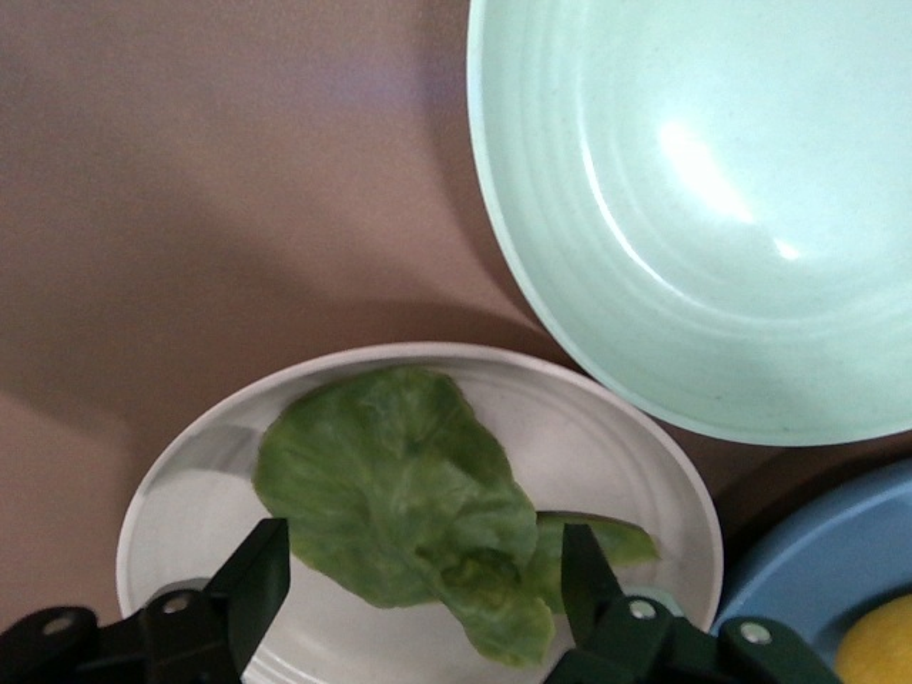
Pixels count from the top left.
Is the beige plate at [626, 456] on the left or right of the gripper as seen in the photo?
Answer: Right for the beige plate at [626, 456].
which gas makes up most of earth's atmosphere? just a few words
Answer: Nitrogen gas
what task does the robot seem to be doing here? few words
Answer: Picking or placing leafy greens
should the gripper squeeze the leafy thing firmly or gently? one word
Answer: Gently
Teleop check — nudging the hand 5 cm forward, would it still be short of the beige plate at [626, 456]? Write 1 for yes and 0 for no.
Answer: 0
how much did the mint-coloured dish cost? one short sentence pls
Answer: Can't tell the price from a photo.
How much approach distance remains between the fingertips and the spot at [406, 499]?
Answer: I'd say 0.5 cm.
In the camera's picture, would you move the gripper up or down to point at the beige plate at [626, 456]?
Answer: I'd say up.
